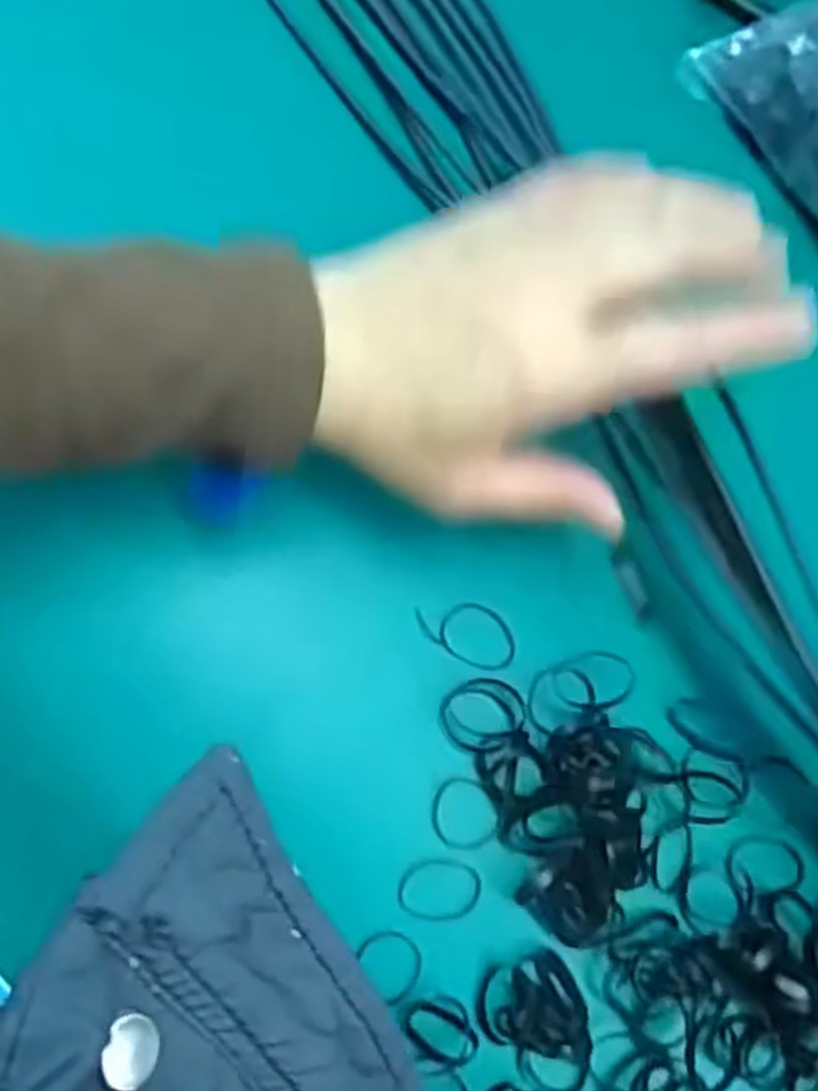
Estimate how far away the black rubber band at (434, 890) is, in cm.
35.9
